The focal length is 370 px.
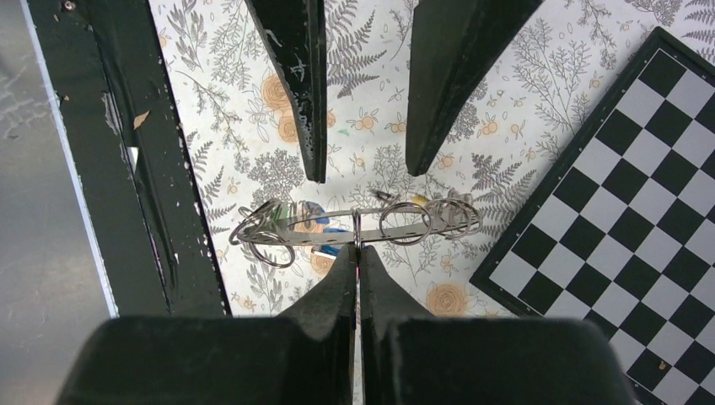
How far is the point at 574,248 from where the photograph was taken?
14.72 inches

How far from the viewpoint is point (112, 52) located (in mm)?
387

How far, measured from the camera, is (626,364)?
0.38m

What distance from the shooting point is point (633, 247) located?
37.3 centimetres

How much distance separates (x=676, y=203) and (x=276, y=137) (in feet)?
1.38

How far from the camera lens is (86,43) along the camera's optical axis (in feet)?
1.26

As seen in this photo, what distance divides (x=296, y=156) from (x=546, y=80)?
0.912 feet

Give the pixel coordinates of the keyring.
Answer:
(279, 239)

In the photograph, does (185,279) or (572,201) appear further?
(185,279)

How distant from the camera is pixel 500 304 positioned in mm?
396

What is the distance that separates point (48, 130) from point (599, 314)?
621 millimetres

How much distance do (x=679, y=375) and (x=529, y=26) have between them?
0.40m

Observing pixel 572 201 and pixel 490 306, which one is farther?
pixel 490 306

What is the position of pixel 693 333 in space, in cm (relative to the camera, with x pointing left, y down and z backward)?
(-34.8, 13.3, -37.8)

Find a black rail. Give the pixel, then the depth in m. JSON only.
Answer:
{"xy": [127, 169], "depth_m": 0.393}

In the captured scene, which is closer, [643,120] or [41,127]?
[643,120]

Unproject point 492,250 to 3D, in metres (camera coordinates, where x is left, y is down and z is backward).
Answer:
(-0.137, 0.045, -0.378)

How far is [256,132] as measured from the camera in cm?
39.2

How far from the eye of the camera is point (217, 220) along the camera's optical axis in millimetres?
399
